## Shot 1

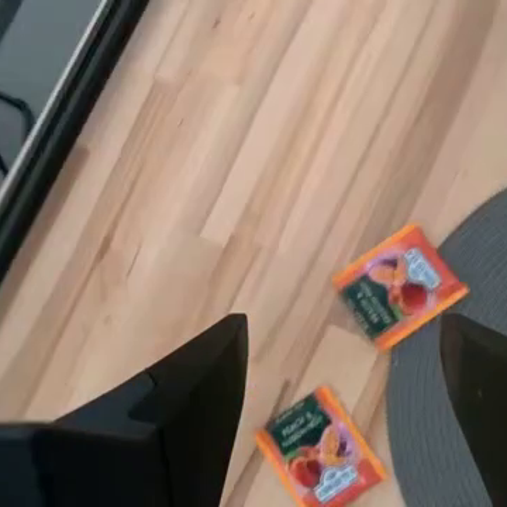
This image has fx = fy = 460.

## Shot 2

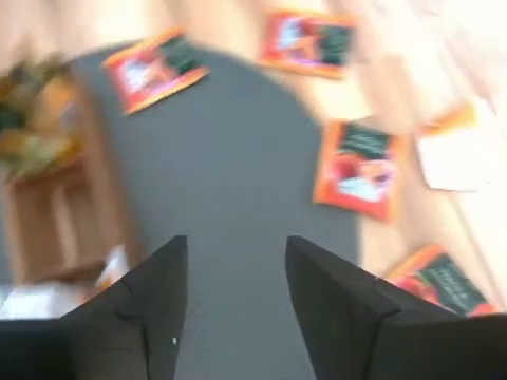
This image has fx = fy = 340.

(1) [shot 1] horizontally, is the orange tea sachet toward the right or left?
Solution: right
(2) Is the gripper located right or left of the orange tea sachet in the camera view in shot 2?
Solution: right
